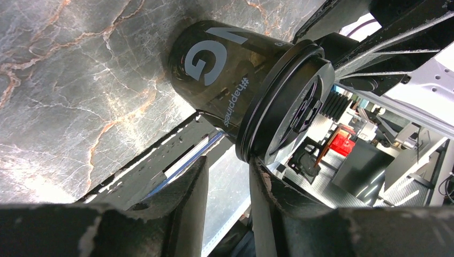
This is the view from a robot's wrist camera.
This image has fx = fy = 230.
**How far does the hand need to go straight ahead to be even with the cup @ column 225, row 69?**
Around 1.7 inches

